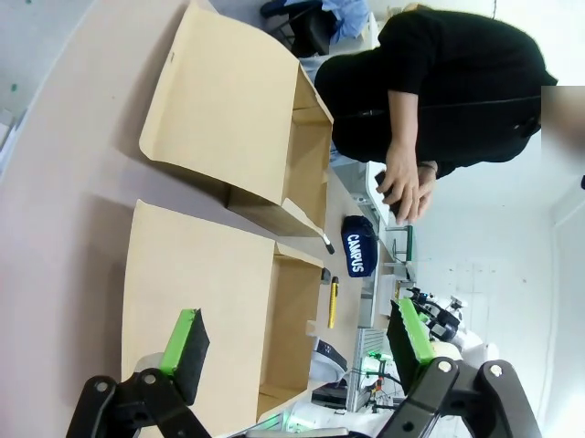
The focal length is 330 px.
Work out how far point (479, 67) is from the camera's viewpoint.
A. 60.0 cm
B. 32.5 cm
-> A. 60.0 cm
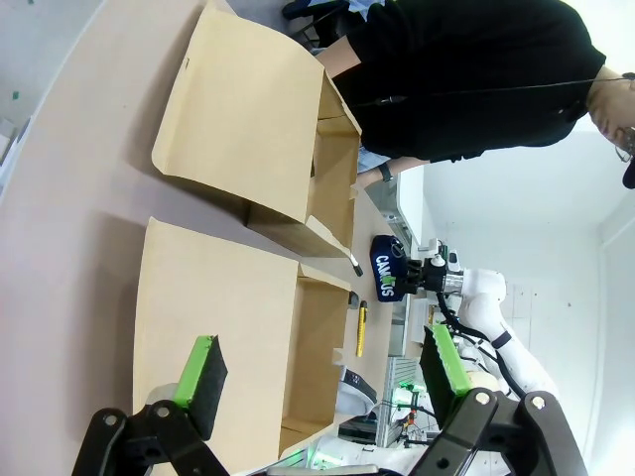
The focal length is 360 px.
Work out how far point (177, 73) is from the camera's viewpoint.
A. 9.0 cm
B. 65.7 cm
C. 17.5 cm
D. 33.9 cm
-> D. 33.9 cm
